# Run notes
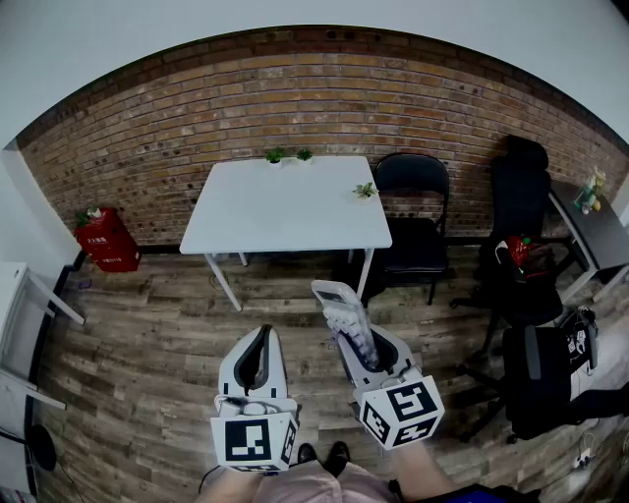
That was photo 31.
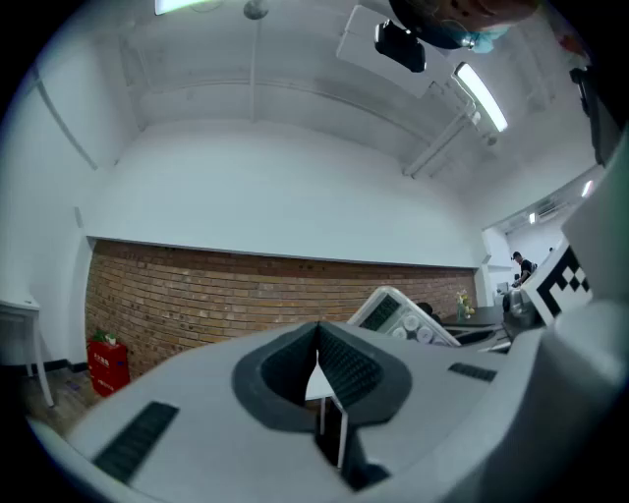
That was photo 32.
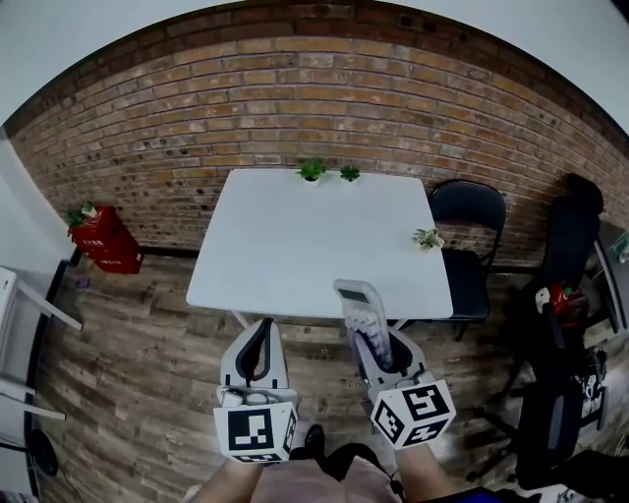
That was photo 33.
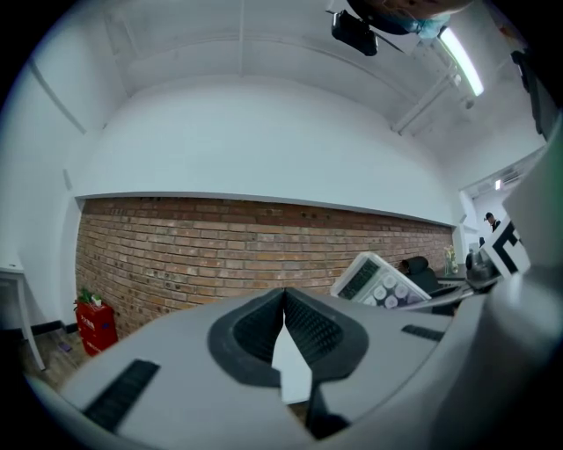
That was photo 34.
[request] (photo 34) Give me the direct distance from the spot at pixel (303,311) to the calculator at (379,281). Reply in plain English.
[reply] The real-world distance between the spot at pixel (303,311) and the calculator at (379,281) is approximately 129 mm.
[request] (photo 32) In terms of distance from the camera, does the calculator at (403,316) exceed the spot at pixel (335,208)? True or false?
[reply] False.
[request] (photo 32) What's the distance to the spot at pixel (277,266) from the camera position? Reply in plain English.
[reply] The depth at the spot at pixel (277,266) is 1111 mm.
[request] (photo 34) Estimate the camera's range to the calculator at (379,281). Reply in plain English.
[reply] The calculator at (379,281) appears at a camera distance of 143 mm.
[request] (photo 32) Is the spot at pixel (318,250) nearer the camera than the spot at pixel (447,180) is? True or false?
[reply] True.
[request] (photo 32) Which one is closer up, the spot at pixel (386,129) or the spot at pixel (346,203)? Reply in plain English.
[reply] Between the spot at pixel (386,129) and the spot at pixel (346,203), the one more in the foreground is the spot at pixel (346,203).
